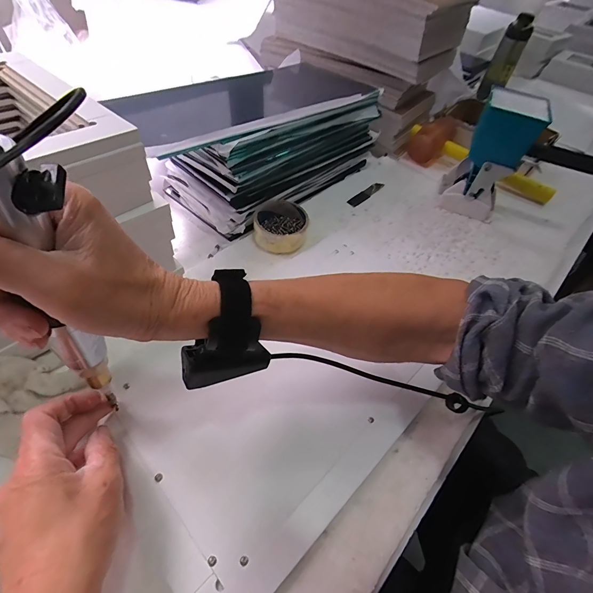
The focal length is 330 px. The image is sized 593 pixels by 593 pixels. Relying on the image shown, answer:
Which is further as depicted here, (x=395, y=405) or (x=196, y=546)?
(x=395, y=405)

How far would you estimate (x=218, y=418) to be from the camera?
0.320 meters

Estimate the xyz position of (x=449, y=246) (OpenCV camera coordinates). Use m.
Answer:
(0.266, -0.088, 0.570)

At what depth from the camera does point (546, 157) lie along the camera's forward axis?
54.8 centimetres

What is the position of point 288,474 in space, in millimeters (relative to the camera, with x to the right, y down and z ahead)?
(-7, 162, 298)

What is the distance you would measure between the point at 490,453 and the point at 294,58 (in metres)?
0.782

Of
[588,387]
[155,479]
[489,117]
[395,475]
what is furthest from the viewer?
[489,117]

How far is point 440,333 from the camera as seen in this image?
27.0cm

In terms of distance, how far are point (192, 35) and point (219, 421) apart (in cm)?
90.3

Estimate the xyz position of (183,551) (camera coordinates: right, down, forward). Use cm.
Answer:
(-8.9, 20.1, 25.8)

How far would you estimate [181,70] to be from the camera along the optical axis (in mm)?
717

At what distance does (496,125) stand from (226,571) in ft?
2.390

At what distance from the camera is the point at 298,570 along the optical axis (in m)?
0.266

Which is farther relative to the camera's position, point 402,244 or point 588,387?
point 402,244

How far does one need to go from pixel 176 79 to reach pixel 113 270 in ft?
2.238

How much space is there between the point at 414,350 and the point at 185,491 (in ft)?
0.760

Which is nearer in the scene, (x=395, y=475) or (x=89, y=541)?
(x=89, y=541)

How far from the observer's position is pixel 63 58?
67.2cm

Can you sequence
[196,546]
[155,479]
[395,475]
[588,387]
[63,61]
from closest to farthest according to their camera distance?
[588,387], [196,546], [155,479], [395,475], [63,61]

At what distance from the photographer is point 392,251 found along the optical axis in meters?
0.544

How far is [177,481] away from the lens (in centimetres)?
28.8

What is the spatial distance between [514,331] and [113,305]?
257mm

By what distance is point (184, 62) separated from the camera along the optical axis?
2.455 ft
